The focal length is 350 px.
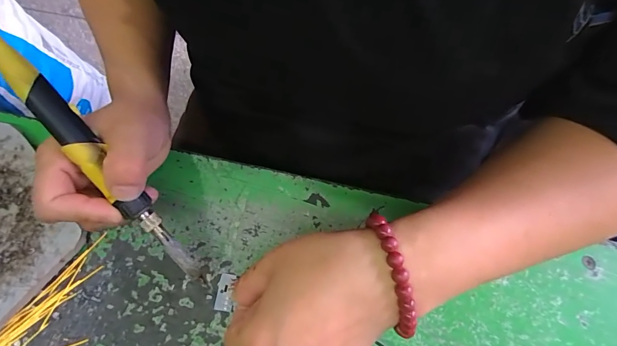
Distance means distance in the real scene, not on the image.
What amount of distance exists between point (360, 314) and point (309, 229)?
3.90 inches

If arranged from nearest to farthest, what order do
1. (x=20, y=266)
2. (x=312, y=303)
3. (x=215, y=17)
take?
(x=312, y=303) → (x=20, y=266) → (x=215, y=17)

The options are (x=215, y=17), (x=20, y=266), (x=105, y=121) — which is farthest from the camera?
(x=215, y=17)

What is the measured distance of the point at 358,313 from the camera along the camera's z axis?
17.1 centimetres

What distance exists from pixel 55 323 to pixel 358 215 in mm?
230

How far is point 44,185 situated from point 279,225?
152 mm

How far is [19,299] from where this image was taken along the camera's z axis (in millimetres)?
228

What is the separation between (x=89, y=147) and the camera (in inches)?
7.64

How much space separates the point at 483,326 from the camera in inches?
9.54

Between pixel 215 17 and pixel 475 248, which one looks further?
pixel 215 17

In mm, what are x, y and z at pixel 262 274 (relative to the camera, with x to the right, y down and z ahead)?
(-27, 59, 201)

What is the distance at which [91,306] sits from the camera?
0.778 ft

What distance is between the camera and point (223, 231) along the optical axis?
260 mm

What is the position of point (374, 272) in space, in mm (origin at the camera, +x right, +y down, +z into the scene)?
(32, 49, 172)

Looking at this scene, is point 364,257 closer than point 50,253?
Yes

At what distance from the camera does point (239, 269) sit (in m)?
0.251

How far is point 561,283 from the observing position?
10.08 inches

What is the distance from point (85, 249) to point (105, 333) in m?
0.064

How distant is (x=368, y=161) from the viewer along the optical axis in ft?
1.033

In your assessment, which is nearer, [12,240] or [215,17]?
[12,240]

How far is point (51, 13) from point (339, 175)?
150.1 cm

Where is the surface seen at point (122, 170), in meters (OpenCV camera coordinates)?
(-0.105, -0.001, 0.188)

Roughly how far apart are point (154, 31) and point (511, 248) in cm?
30.1
